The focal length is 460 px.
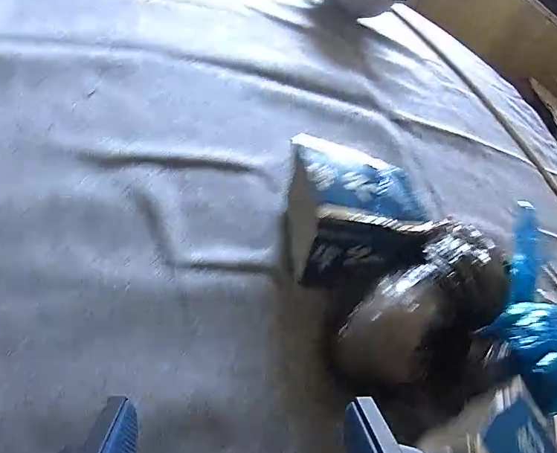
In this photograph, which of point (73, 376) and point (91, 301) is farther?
point (91, 301)

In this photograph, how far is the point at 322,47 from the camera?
1.412 ft

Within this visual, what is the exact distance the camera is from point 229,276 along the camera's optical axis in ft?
0.73

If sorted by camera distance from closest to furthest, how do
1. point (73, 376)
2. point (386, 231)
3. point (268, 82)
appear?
point (73, 376), point (386, 231), point (268, 82)

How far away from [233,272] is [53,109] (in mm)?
145

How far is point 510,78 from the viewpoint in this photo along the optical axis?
152.9cm

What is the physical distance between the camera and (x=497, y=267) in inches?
8.10

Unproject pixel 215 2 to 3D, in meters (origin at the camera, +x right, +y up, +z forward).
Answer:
(-0.056, 0.222, 0.408)

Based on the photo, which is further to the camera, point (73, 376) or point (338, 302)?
point (338, 302)

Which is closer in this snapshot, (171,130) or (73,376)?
(73,376)

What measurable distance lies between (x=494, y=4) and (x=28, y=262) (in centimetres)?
168.1

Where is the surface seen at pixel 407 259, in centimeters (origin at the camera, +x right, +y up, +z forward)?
(7.1, -1.7, 24.3)

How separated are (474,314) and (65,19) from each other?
34.2cm

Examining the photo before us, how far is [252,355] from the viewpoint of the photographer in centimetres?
20.0

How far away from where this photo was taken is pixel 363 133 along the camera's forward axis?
0.36 m

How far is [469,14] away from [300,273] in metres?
1.56

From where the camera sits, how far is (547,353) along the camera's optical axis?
19.5 cm

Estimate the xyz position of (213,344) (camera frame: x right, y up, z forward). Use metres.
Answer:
(-0.029, -0.052, 0.196)

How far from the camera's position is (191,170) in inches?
10.00

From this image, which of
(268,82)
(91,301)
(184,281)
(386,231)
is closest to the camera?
(91,301)

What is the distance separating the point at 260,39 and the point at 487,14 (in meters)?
1.39

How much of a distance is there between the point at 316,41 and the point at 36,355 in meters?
0.39

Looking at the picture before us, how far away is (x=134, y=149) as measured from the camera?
24.7 centimetres
